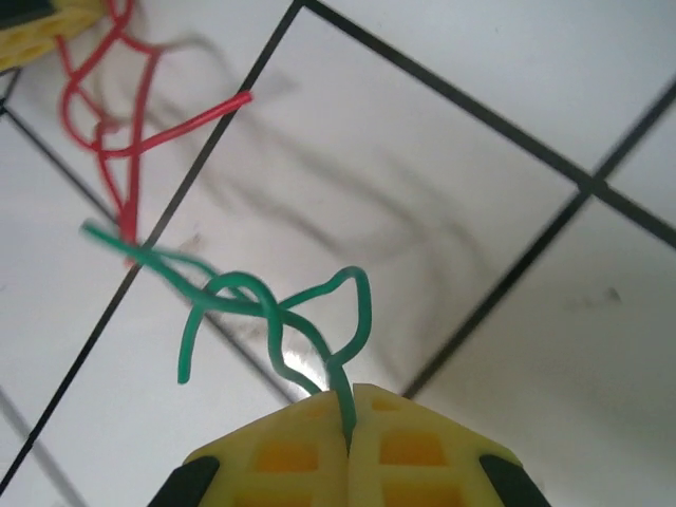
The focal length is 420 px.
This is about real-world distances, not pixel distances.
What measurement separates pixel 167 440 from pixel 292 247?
8.5 centimetres

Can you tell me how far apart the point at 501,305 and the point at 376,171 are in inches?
1.97

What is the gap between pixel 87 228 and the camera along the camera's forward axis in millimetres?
157

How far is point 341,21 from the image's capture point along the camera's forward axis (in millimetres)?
122

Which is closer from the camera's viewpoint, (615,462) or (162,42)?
(615,462)

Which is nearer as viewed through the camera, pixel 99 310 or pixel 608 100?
pixel 608 100

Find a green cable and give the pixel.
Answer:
(265, 312)

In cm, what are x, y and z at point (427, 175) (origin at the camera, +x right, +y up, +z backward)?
(2.5, 2.3, -11.4)

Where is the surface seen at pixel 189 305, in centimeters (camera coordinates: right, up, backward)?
(-5.1, -1.6, -14.3)

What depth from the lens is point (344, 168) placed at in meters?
0.123

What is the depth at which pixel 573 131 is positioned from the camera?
0.102 metres

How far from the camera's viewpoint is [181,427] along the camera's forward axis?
145mm

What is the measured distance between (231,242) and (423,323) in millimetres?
66

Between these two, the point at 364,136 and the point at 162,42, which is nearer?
the point at 364,136

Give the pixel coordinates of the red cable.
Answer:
(111,127)

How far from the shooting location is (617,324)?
0.326 ft

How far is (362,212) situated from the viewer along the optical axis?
0.121 meters

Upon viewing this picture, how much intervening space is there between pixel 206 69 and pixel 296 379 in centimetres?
10.6

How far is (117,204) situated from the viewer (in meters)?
0.154
